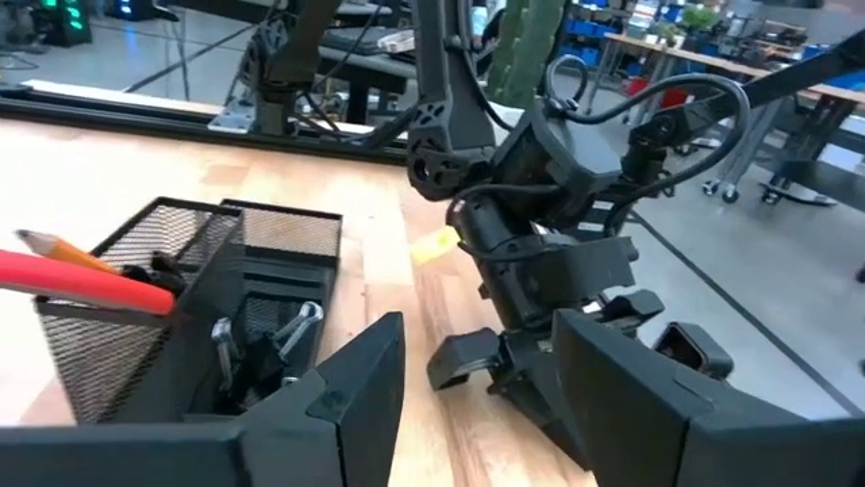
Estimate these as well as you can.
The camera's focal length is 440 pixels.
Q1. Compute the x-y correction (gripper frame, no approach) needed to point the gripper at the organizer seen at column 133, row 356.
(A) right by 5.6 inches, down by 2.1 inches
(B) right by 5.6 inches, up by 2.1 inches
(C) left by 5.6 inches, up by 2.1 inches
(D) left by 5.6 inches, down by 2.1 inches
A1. (D)

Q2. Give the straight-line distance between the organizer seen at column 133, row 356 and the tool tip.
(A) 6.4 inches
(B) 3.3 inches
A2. (A)

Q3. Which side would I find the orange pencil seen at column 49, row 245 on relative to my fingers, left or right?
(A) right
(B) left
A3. (B)

